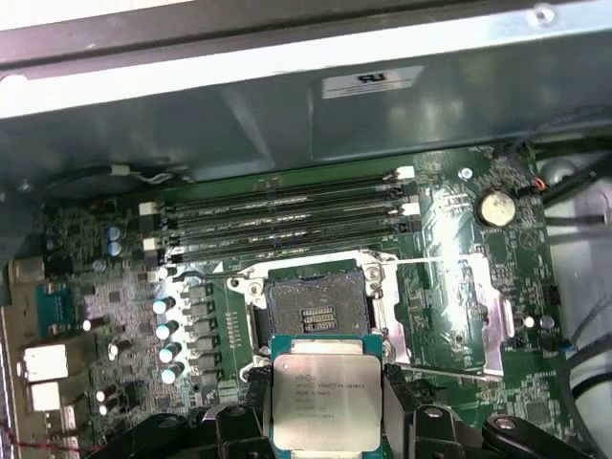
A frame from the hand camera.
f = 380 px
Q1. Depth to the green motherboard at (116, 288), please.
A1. 231 mm

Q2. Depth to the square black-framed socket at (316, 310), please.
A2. 226 mm

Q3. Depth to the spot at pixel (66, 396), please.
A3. 208 mm

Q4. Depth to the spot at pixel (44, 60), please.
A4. 81 mm

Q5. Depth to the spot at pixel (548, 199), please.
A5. 236 mm

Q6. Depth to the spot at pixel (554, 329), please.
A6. 224 mm

